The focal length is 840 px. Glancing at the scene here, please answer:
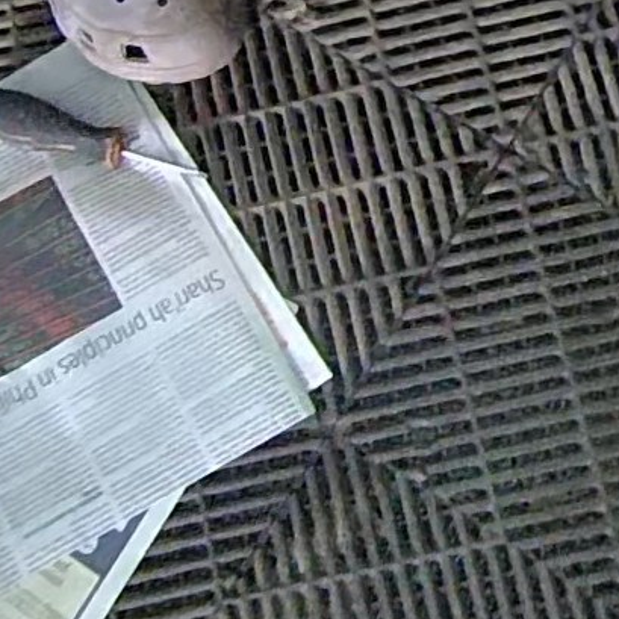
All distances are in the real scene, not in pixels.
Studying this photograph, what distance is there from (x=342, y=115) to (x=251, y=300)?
13.2 cm

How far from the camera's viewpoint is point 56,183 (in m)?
0.520

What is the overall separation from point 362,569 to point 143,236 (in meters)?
0.235

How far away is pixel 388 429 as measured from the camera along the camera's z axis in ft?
1.615

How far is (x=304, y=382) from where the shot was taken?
1.622ft

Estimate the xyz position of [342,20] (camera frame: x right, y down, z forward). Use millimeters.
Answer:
(22, -186, 541)

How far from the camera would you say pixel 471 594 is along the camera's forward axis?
470 mm

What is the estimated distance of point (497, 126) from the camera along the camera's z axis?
0.520 meters

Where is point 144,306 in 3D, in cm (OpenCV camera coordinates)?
(-9.8, -0.2, 50.2)

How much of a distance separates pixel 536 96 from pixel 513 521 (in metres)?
0.259

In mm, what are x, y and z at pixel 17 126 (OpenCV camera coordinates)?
(-173, -109, 504)

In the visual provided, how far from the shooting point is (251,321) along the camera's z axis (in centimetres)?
49.9

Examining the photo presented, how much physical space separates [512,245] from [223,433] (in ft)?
0.675

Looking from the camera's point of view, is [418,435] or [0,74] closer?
[418,435]

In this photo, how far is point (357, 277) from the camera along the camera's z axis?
510 millimetres

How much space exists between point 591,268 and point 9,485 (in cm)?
36.5

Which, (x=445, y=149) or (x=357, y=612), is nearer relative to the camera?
(x=357, y=612)

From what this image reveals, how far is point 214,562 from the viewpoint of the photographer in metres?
0.478

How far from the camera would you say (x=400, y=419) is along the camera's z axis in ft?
1.617

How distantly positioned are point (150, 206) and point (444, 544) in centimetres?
26.5
